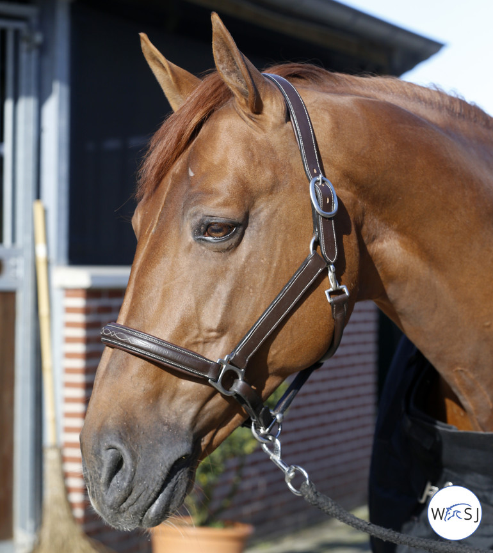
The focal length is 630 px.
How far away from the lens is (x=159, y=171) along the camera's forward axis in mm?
1773

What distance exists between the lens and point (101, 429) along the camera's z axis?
62.8 inches

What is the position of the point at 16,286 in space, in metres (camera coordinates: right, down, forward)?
(-1.52, 0.06, 4.16)

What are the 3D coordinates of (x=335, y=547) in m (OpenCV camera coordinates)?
(0.72, 2.20, 5.07)

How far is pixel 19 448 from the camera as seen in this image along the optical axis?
13.4 feet

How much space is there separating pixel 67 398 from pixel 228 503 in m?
1.32

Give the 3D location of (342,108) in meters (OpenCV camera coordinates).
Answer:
(0.28, -0.49, 1.82)

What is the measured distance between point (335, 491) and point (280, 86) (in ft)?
16.3

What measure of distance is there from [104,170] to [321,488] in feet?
11.3

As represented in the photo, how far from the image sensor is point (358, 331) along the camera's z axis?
6.32 m

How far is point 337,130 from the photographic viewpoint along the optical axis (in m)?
1.77

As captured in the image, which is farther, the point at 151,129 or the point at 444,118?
the point at 151,129

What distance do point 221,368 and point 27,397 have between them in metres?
2.90

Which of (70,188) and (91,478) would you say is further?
(70,188)

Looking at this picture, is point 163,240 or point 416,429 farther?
point 416,429

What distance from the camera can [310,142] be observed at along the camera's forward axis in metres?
1.70

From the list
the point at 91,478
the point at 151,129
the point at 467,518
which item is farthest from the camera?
the point at 151,129

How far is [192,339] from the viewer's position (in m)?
1.63

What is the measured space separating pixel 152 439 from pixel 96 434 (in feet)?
0.47

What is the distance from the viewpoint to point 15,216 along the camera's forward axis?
4.28 meters

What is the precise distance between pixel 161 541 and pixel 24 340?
157cm

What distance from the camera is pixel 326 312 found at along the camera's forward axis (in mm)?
1737

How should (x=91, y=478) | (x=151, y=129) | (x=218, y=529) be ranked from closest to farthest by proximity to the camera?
(x=91, y=478)
(x=218, y=529)
(x=151, y=129)
